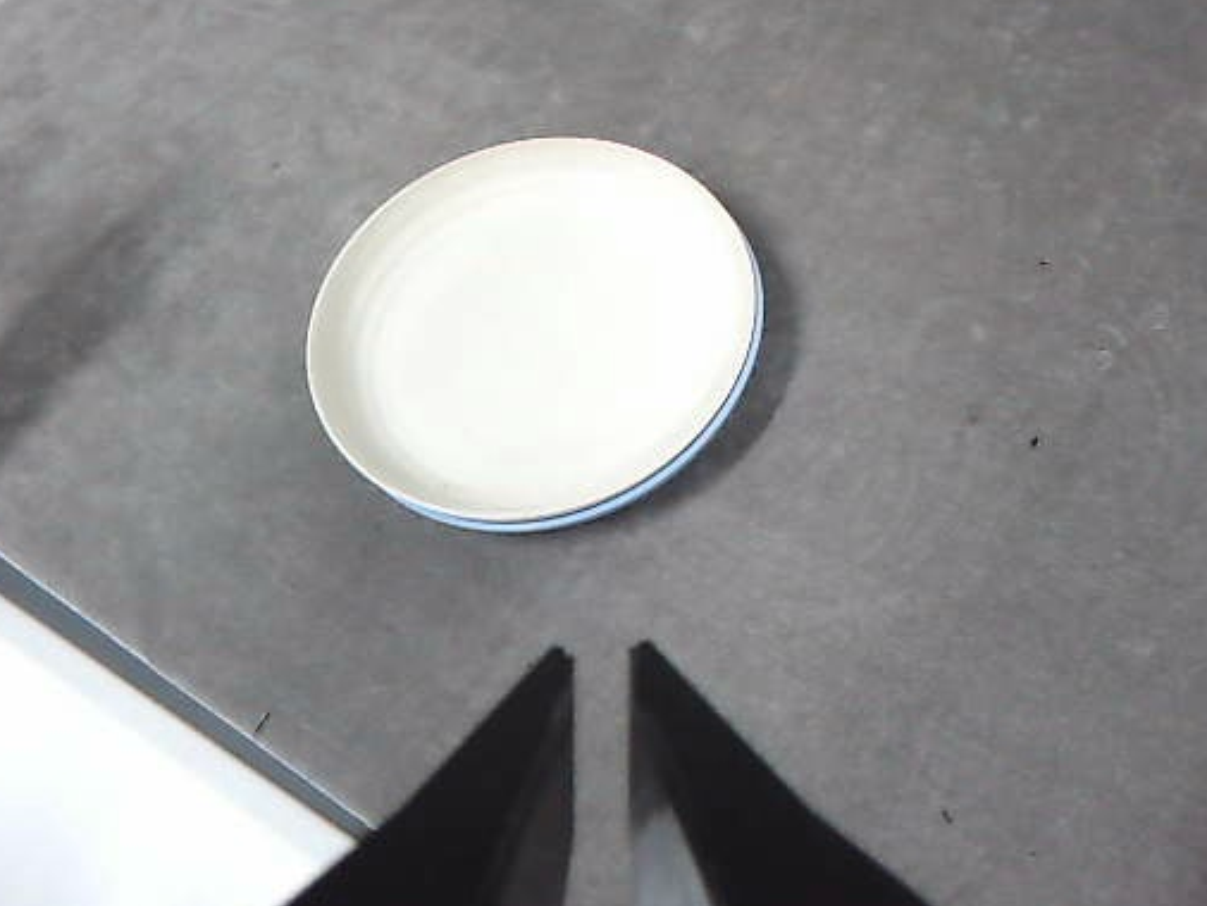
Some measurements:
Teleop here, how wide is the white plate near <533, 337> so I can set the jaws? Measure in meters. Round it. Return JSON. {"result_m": 0.19}
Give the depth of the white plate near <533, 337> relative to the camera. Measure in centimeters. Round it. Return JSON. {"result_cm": 49}
